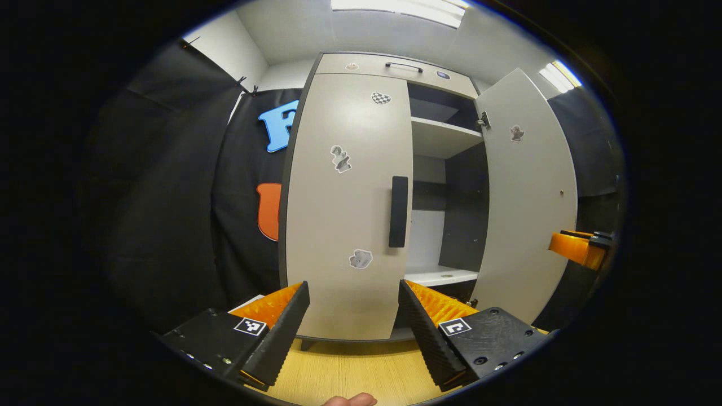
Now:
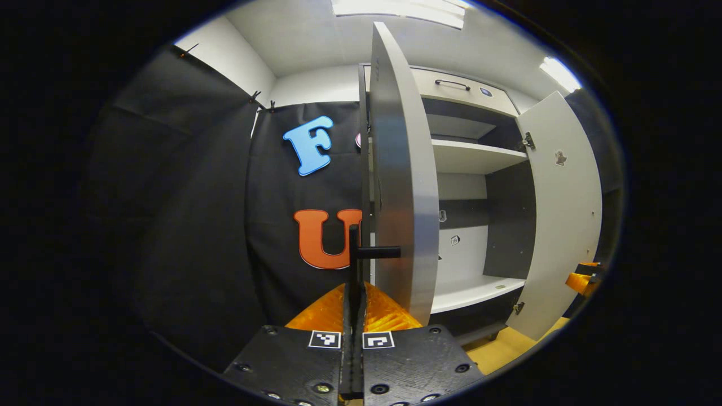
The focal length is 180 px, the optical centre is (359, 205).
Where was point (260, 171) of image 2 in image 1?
[233, 146]
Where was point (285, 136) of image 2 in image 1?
[261, 117]
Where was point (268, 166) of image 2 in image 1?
[240, 142]
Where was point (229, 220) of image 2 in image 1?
[200, 189]
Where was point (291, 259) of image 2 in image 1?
[250, 230]
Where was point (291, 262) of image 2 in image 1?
[249, 233]
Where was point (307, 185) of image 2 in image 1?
[272, 161]
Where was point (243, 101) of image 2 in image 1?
[228, 85]
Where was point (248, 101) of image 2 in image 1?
[233, 85]
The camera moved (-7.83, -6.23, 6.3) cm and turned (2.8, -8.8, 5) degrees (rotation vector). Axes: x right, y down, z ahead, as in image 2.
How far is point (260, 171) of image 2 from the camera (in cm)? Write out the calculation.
In image 1: (233, 146)
Lens distortion: too large to triangulate
Estimated depth ~ 71.5 cm
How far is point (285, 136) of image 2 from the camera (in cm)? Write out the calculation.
In image 1: (261, 117)
Lens distortion: too large to triangulate
Estimated depth ~ 75.7 cm
